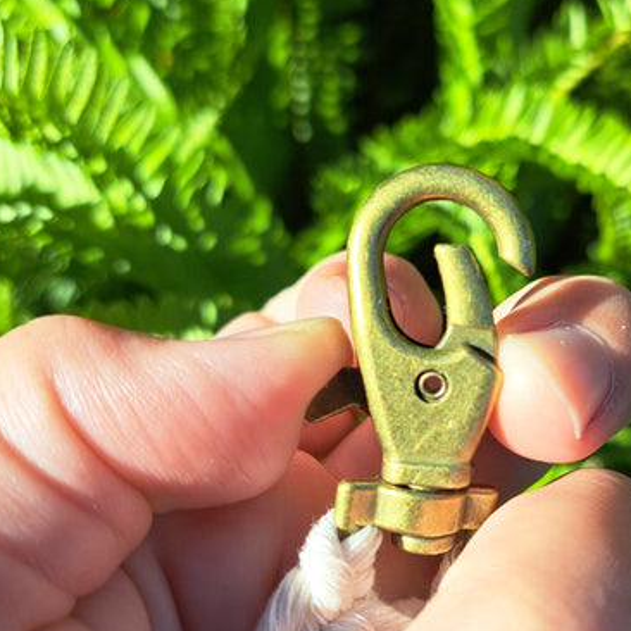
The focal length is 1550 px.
Physically, the lobster clasp at <419, 376> is about 1.5 inches in length.
As far as I can tell, the key chain at <407, 485> is 5.9 inches from the camera.
